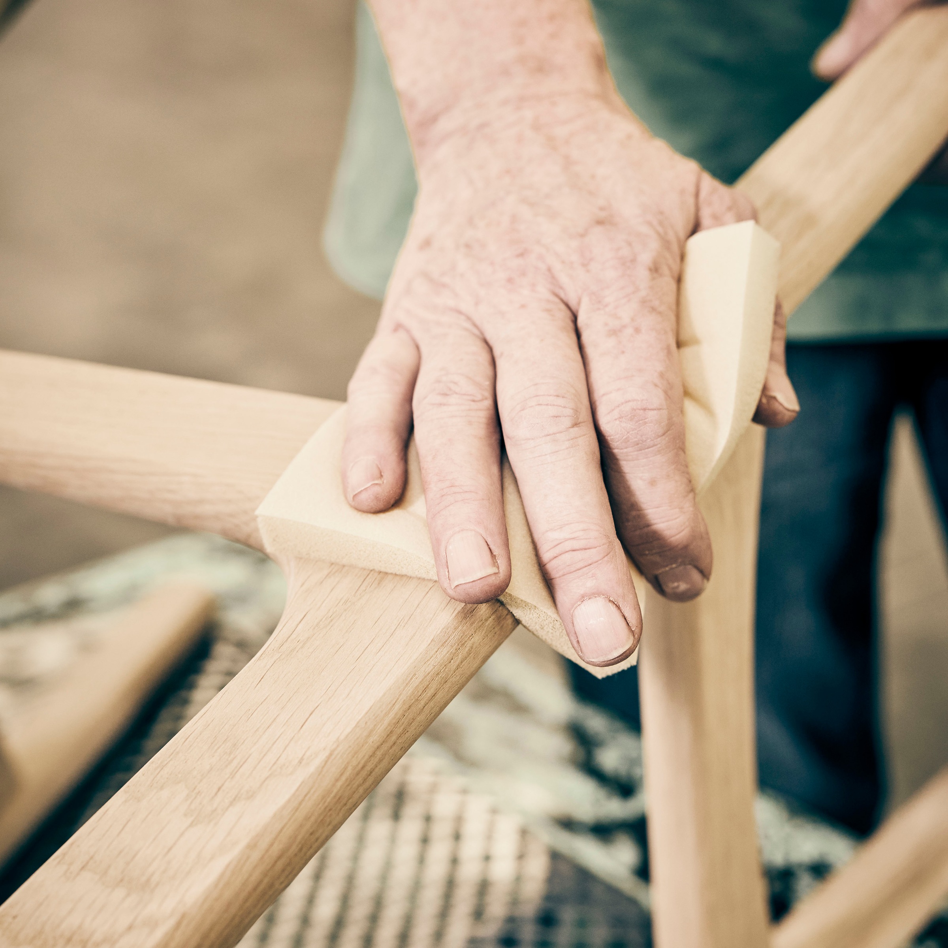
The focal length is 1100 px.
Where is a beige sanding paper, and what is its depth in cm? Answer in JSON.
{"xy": [708, 415], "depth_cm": 25.0}
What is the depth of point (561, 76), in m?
0.296
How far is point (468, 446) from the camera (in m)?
0.237
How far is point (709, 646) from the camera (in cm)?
29.5
